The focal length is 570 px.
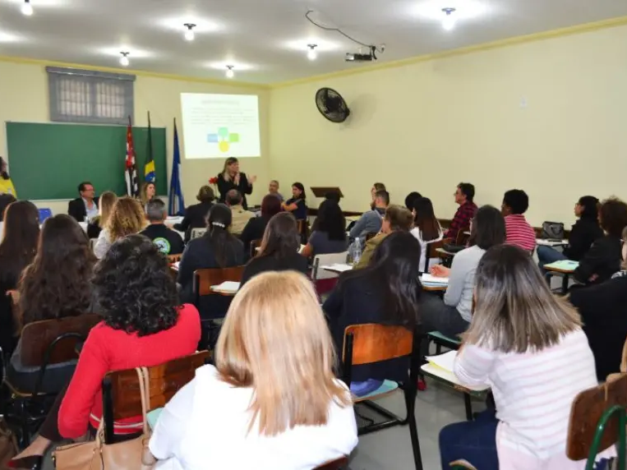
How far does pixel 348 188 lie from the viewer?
31.3 ft

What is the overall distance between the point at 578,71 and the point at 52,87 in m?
7.40

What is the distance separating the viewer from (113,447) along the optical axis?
1.65 m

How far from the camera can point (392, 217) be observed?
13.0ft

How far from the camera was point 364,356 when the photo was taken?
8.04 ft

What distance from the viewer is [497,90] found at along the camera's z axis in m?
7.16

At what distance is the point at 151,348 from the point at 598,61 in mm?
6054

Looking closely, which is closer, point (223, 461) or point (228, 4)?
point (223, 461)

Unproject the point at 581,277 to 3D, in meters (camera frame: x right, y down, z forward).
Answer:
(1.99, 0.31, 4.15)

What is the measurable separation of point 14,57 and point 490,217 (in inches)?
303

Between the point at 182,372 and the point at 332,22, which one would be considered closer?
the point at 182,372

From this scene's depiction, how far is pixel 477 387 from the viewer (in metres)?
2.01

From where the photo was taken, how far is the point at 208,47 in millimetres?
7526

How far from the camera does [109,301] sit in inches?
80.4

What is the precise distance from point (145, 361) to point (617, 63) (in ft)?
19.8

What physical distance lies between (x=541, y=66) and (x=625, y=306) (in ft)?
15.7

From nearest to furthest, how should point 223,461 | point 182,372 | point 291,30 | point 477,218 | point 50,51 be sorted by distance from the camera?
point 223,461
point 182,372
point 477,218
point 291,30
point 50,51

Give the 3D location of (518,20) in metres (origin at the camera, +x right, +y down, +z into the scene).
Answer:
(2.21, -2.32, 6.06)

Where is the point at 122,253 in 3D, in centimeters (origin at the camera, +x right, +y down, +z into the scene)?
(-72, 7, 217)

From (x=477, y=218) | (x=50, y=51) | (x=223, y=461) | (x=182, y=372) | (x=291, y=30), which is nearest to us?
(x=223, y=461)

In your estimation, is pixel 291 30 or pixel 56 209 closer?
pixel 291 30

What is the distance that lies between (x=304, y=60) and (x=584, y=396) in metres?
7.50

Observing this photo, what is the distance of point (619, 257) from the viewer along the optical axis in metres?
4.09
